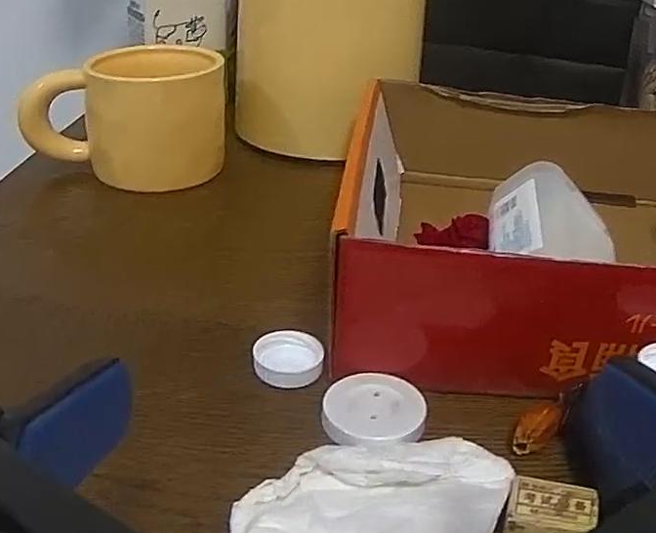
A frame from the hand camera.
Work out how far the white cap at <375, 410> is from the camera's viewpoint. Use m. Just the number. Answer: 0.275
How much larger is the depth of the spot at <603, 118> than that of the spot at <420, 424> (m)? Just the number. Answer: 0.180
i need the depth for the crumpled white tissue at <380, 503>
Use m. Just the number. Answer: 0.229
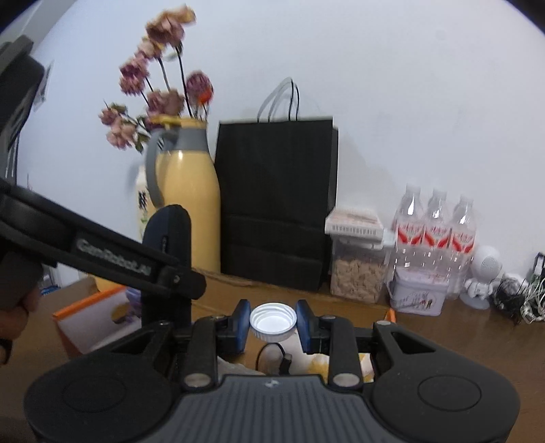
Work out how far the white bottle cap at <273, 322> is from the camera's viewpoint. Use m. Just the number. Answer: 0.127
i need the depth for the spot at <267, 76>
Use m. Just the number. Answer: 0.516
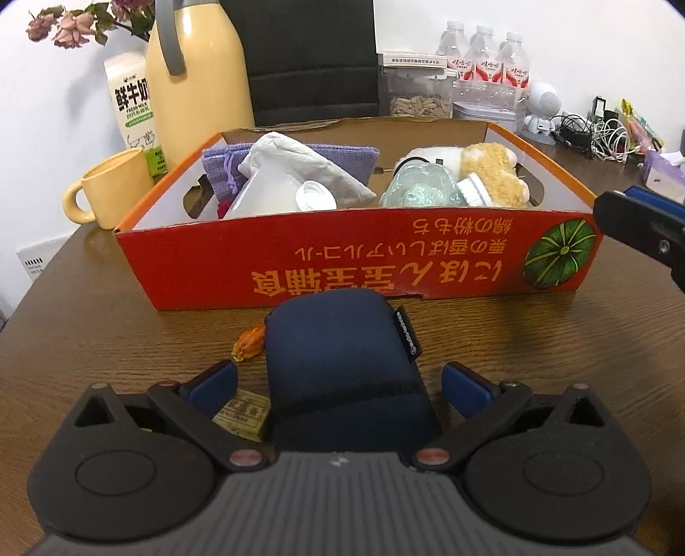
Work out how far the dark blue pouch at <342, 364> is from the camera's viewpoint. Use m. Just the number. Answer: 0.133
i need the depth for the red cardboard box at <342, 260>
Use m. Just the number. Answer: 0.174
